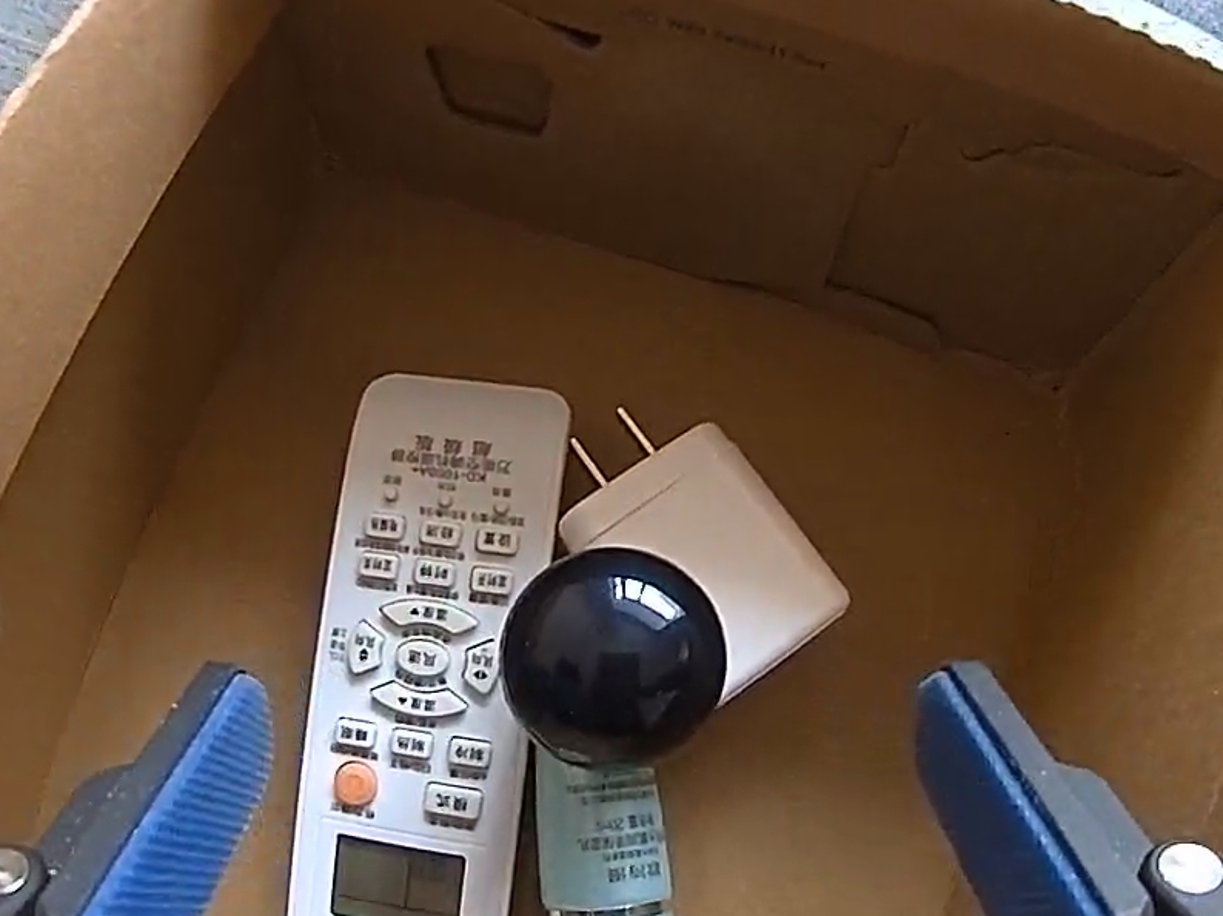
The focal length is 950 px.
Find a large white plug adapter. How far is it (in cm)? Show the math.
Position in the image: (723, 533)
Edge pixels: (628, 468), (777, 662)
Span in pixels = √((777 - 628)² + (662 - 468)²) = 245 px
True span ≈ 5.0 cm
Depth = focal length · true span / span in pixels = 950 · 5.0 / 245 = 19.4 cm
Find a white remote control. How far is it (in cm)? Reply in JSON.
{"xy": [419, 701], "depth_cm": 18.4}
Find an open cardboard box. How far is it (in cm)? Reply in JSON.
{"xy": [0, 302], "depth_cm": 13.9}
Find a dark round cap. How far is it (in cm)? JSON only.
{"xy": [615, 658], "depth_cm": 14.4}
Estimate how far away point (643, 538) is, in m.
0.189
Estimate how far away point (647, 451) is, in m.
0.214
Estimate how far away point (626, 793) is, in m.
0.175
